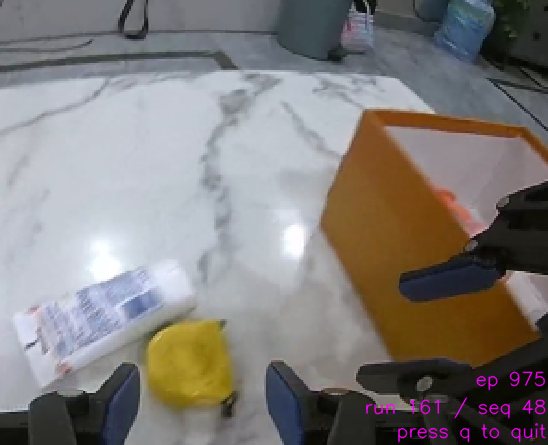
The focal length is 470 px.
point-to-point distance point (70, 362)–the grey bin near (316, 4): 170 centimetres
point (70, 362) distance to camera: 25 centimetres
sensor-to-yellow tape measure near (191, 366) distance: 26 centimetres
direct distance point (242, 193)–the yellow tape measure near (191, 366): 19 centimetres
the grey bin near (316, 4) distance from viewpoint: 165 centimetres
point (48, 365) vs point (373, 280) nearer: point (48, 365)
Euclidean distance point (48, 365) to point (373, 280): 24 centimetres
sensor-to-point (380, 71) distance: 190 centimetres
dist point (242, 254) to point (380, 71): 174 centimetres
